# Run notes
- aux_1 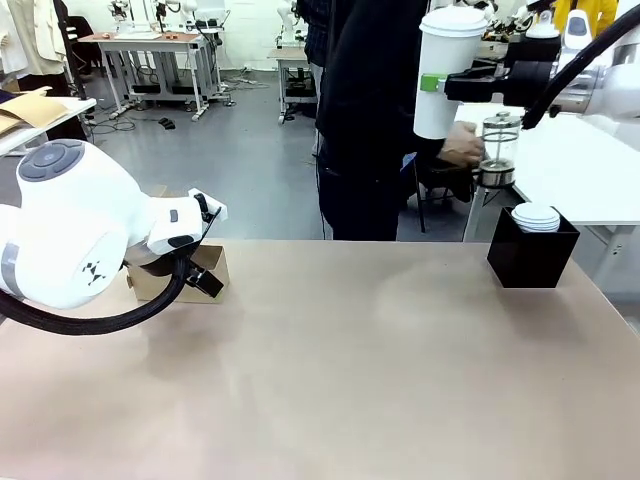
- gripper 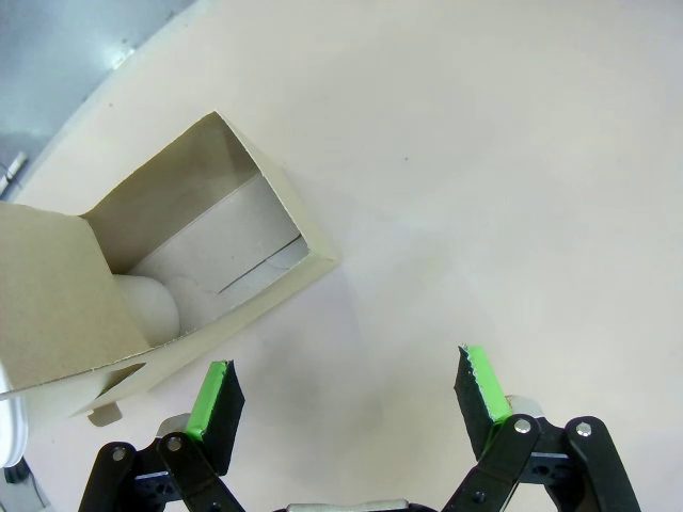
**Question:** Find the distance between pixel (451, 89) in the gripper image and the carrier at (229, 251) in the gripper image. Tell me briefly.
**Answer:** roughly 19.1cm

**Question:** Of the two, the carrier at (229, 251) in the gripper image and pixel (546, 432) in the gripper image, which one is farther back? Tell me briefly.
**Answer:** The carrier at (229, 251) in the gripper image is farther.

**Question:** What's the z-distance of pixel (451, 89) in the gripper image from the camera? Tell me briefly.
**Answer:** Maybe 24.5cm.

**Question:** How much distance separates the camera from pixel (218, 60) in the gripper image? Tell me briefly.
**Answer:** It's about 27.4cm away.

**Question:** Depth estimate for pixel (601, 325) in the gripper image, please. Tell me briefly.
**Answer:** Estimated at 21.8cm.

